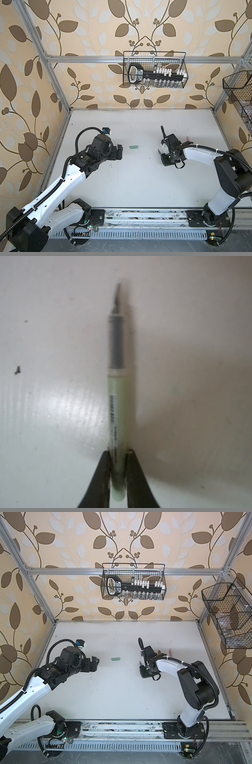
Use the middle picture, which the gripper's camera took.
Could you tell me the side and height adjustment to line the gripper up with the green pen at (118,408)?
The gripper is lined up with the green pen at (118,408) once it moves 1 millimeter to the right and 35 millimeters up.
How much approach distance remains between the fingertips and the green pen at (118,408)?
The approach depth from the fingertips to the green pen at (118,408) is about 5 millimeters.
